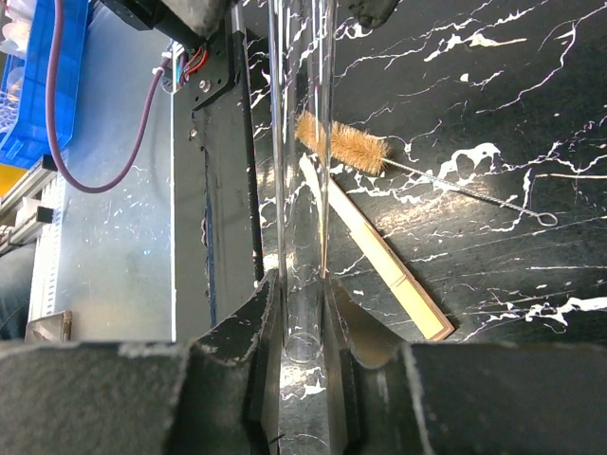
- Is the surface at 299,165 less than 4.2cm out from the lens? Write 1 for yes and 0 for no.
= 0
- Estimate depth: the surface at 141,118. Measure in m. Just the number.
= 0.526
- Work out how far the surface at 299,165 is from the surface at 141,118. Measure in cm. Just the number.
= 51.2
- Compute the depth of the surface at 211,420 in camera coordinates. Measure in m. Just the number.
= 0.050
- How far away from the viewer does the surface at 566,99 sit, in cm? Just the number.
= 20.9
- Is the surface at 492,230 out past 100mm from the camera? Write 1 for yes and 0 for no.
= 1
